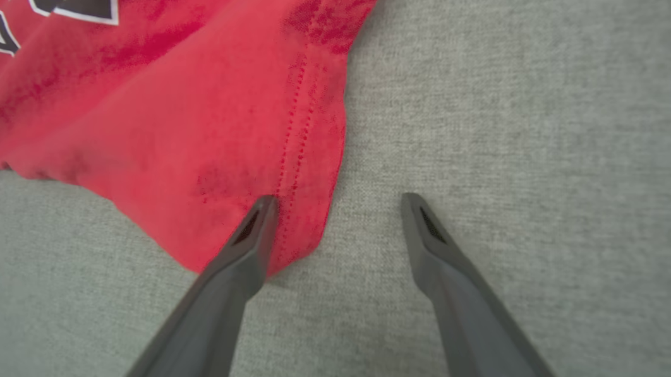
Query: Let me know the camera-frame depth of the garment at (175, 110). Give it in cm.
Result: That's 11.8 cm.
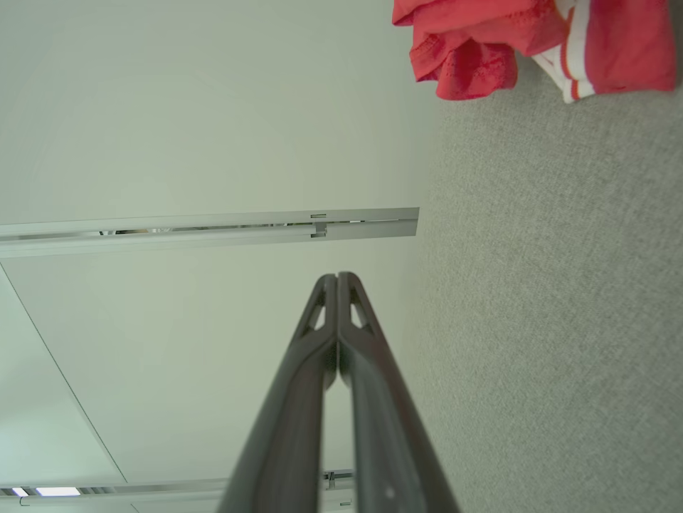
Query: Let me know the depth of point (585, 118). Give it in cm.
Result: That's 16.4 cm.
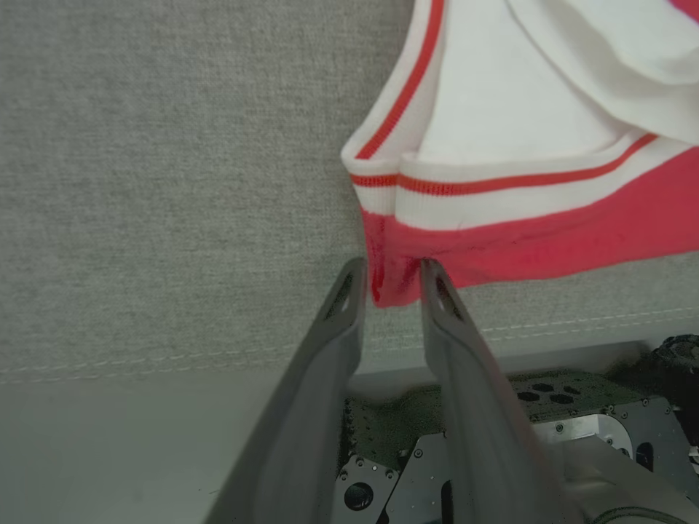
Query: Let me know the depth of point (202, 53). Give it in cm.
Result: That's 11.0 cm.
